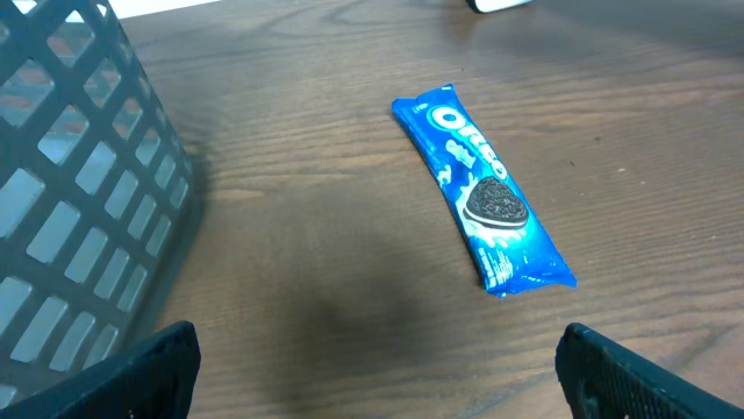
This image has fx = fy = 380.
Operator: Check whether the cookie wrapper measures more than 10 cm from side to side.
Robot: nope
